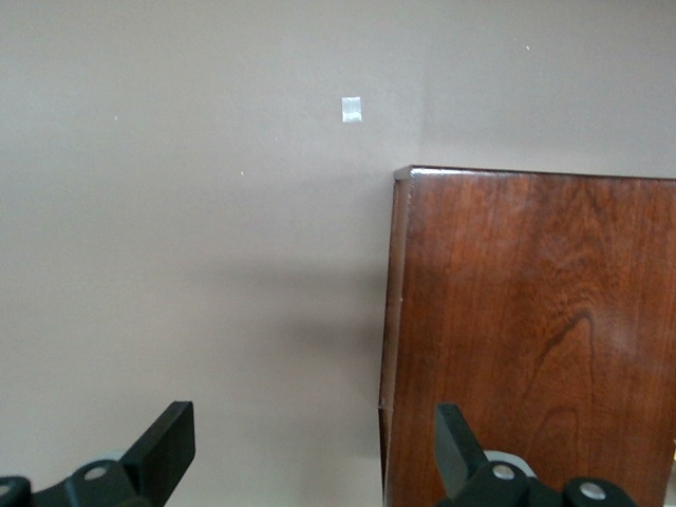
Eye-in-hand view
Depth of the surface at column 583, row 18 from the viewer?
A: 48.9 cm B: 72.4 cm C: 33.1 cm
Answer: A
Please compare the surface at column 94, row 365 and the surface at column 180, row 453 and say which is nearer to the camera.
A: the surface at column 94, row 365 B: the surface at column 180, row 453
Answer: B
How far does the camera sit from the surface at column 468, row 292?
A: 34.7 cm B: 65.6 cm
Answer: A
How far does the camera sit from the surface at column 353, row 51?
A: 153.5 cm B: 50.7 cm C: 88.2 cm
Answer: B
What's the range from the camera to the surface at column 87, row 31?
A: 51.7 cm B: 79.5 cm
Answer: A
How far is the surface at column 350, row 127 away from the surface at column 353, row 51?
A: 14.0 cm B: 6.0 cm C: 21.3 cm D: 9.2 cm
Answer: D
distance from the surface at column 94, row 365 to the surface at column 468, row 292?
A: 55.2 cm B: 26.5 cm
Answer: A
